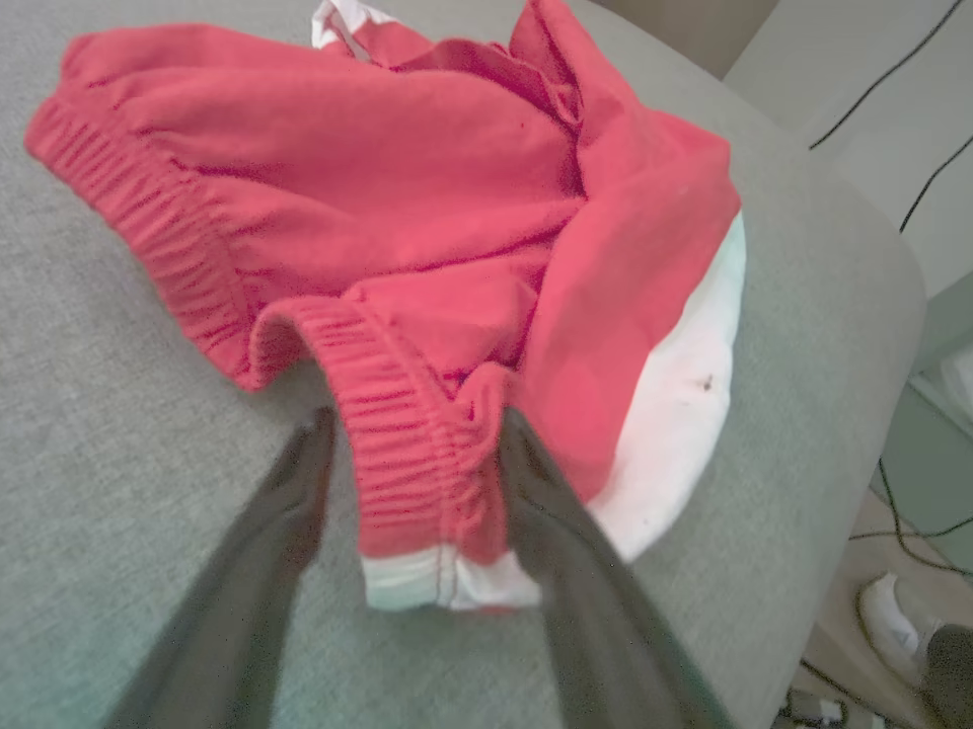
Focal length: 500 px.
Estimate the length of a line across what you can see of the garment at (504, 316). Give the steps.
Physical size ~ 17.5 cm
Edge pixels: (303, 48), (664, 527)
Size in pixels = sqrt((664 - 303)**2 + (527 - 48)**2) = 600 px
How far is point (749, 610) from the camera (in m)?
0.17
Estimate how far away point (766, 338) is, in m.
0.24
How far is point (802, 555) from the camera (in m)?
0.19
